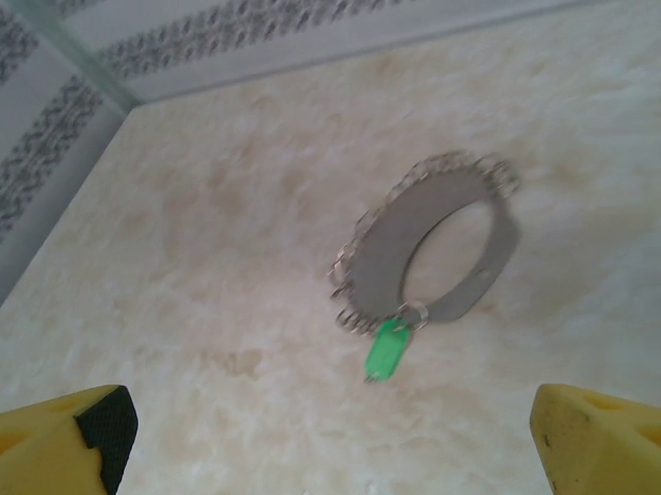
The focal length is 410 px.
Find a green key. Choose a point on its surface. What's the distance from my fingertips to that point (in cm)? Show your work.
Where the fingertips would meet: pixel (333, 405), depth ~ 9.3 cm
Green key: pixel (387, 352), depth ~ 31.4 cm
Forward = object depth - fingertip depth = 31.4 - 9.3 = 22.1 cm
Right of the fingertips ~ 4.3 cm
Down from the fingertips ~ 4.2 cm
Straight-line distance = sqrt(forward**2 + right**2 + down**2) = sqrt(22.1**2 + 4.3**2 + 4.2**2) = 22.9 cm
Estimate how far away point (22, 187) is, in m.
0.700
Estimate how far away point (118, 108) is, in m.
0.832
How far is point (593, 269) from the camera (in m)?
0.286
